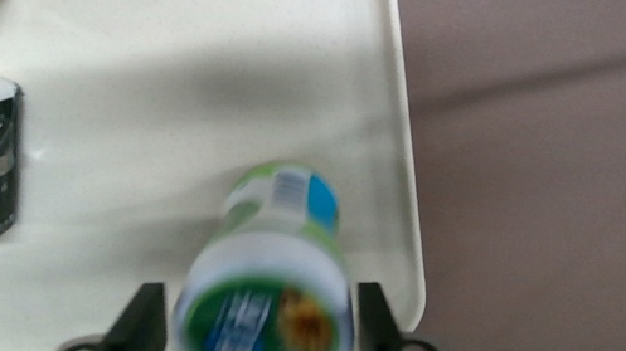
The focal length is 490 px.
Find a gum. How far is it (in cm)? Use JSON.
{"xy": [265, 327], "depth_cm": 14.0}
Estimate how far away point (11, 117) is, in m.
0.212
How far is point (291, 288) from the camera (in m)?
0.138
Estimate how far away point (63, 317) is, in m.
0.254
